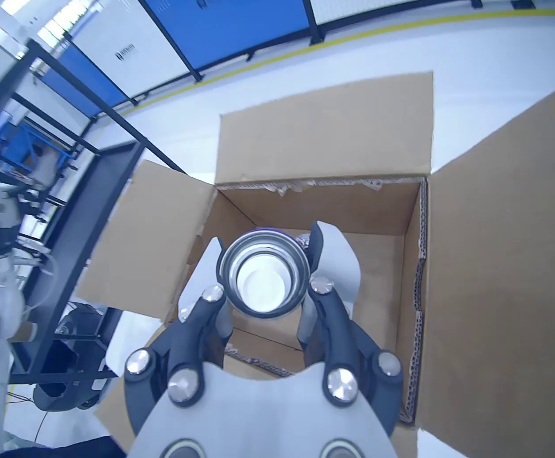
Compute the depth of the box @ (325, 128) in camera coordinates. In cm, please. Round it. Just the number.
28
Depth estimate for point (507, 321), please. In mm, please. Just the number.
112
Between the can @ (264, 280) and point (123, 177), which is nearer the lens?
can @ (264, 280)
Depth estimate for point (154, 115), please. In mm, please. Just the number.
2431
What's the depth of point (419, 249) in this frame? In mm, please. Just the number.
220
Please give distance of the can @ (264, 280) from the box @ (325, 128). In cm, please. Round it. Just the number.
25
